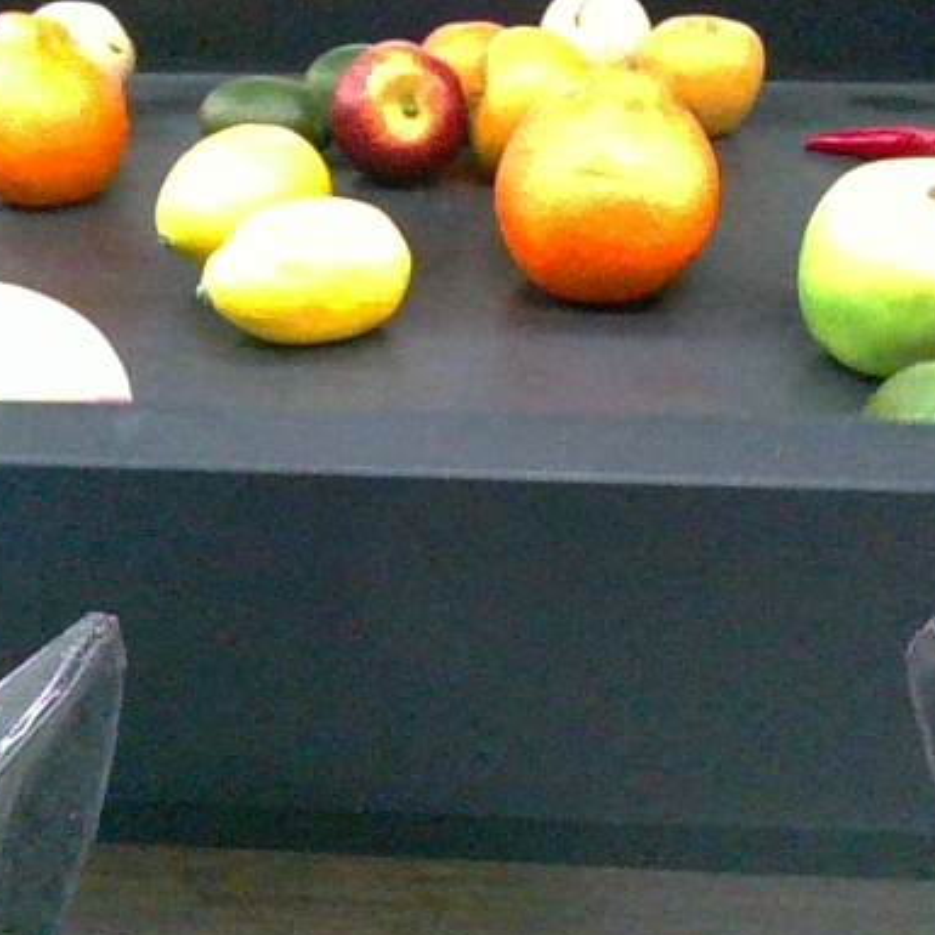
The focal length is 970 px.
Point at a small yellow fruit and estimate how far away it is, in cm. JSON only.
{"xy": [314, 268], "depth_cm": 36.5}
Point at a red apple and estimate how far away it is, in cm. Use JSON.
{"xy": [399, 110], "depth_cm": 53.7}
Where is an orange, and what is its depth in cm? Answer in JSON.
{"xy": [32, 110], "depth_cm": 50.5}
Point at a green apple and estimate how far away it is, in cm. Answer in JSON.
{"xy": [924, 248], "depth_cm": 31.6}
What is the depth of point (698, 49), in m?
0.611
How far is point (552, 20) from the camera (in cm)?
65.8
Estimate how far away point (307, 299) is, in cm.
36.6
